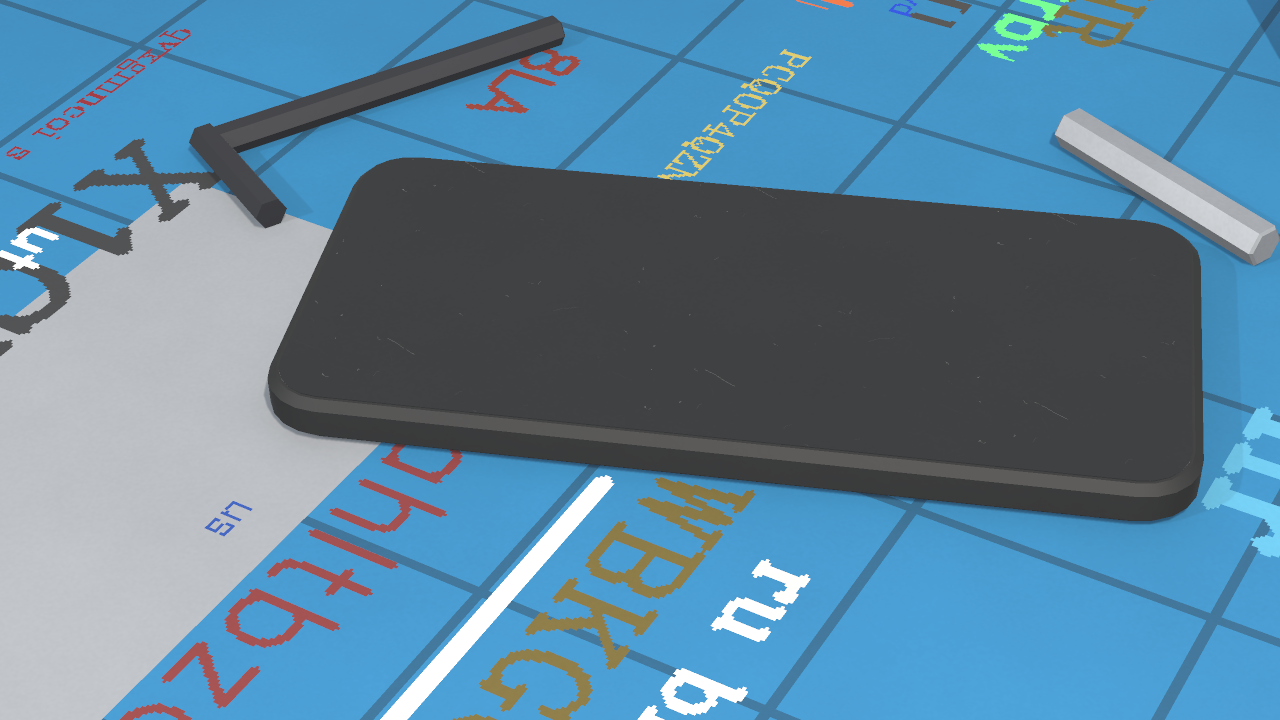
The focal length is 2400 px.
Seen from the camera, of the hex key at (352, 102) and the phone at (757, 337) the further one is the hex key.
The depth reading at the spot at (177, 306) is 17 inches.
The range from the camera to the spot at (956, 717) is 14 inches.
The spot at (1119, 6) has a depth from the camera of 20 inches.
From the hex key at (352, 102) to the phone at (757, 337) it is 4 inches.
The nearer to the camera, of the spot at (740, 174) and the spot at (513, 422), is the spot at (513, 422).
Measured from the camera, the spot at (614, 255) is 17 inches away.
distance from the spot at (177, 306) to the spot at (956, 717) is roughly 6 inches
